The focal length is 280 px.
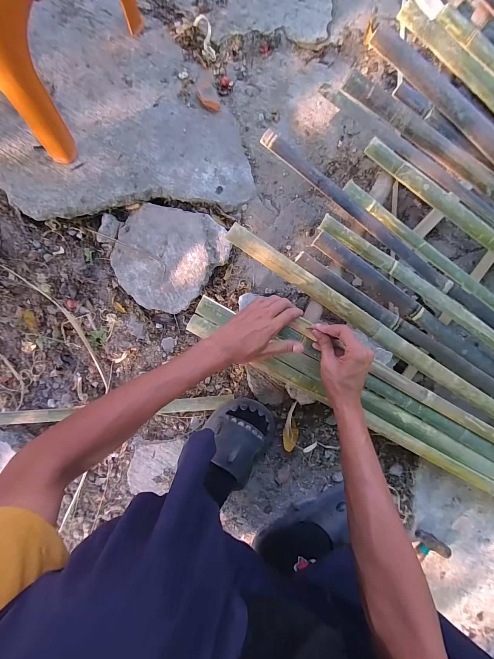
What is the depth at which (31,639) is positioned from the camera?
147mm

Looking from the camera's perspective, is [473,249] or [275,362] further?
[473,249]

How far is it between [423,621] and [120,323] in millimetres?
621

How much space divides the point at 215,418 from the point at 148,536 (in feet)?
1.21

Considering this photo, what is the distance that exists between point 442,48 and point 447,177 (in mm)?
203

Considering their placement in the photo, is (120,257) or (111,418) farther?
(120,257)

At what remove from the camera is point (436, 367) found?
20.86 inches

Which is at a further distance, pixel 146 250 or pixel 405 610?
pixel 146 250

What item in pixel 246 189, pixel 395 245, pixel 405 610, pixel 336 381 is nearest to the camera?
pixel 405 610

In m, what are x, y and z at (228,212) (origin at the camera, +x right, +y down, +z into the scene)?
(-0.038, -0.235, 0.555)

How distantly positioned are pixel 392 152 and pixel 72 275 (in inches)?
24.90

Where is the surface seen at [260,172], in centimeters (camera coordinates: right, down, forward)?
(2.7, -31.9, 56.2)

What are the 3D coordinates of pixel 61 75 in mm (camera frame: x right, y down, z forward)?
(-336, -461, 499)

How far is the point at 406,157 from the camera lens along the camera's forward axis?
0.49 m

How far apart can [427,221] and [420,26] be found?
0.31 meters

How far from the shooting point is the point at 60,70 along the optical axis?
0.50 m

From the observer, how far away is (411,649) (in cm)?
28.7

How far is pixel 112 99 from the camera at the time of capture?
51.5 centimetres

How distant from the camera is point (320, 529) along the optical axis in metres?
0.58

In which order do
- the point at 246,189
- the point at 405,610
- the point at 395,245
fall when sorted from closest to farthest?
the point at 405,610, the point at 395,245, the point at 246,189

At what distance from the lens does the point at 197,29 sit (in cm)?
53.4

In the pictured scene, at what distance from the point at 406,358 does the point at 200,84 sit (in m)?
0.67

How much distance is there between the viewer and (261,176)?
56.3 centimetres
